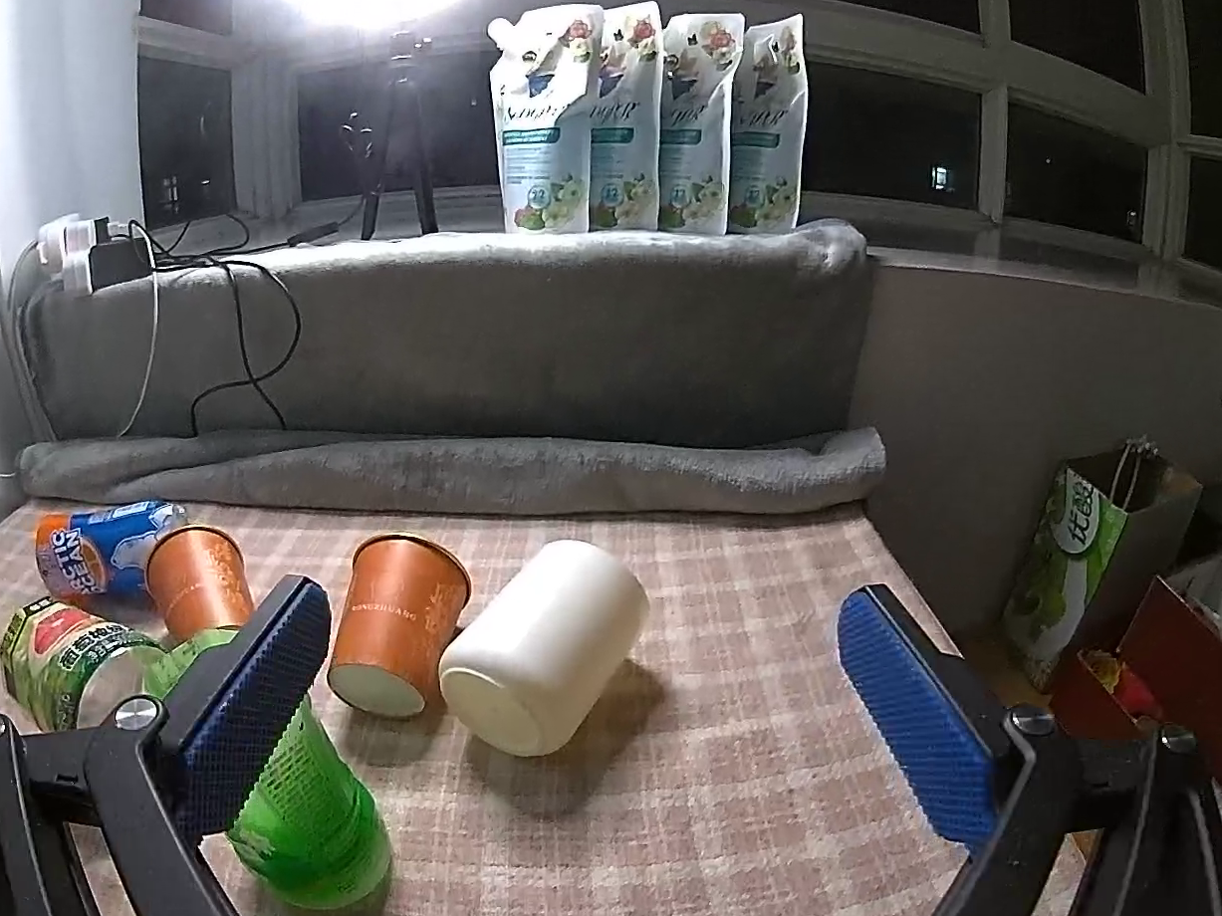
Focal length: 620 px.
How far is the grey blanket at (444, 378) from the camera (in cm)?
48.7
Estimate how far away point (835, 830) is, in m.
0.209
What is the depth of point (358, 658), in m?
0.261
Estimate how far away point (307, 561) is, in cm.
40.9
